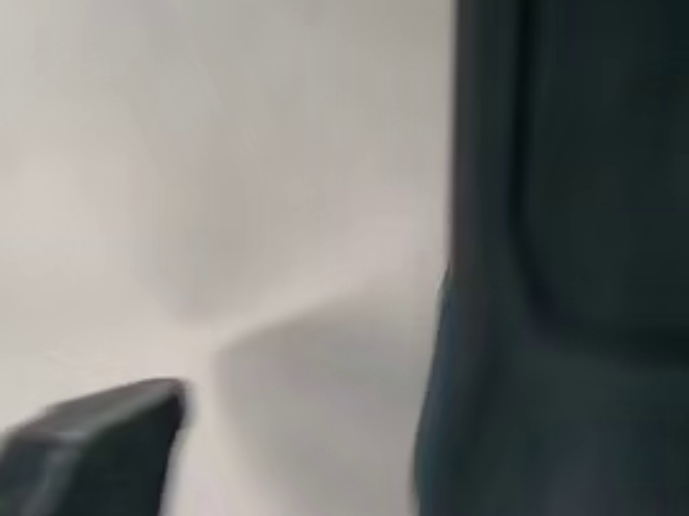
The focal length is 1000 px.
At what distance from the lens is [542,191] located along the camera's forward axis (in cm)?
6.8

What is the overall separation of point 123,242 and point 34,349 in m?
0.017

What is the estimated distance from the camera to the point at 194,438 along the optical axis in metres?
0.109

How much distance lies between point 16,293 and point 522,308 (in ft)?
0.194

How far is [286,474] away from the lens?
4.23 inches

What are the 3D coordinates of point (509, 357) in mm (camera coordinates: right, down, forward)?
(12, 7, 74)

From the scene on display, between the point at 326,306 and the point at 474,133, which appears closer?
the point at 474,133

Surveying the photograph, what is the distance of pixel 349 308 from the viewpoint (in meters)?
0.101

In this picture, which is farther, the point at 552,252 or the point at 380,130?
the point at 380,130

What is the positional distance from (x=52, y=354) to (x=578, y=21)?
2.76 inches

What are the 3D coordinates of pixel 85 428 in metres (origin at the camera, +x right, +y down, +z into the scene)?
(-0.021, 0.014, 0.083)

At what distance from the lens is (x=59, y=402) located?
11.1 cm

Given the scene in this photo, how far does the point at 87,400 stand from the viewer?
104mm

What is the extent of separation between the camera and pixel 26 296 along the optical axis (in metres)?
0.108

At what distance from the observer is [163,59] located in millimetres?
95

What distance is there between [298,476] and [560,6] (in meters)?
0.062

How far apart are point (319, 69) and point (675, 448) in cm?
4.6

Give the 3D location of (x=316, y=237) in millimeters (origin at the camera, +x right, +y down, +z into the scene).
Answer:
(-3, -2, 99)

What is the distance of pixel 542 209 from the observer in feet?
0.226

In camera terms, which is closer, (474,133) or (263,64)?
(474,133)

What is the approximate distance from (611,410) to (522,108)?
24 millimetres
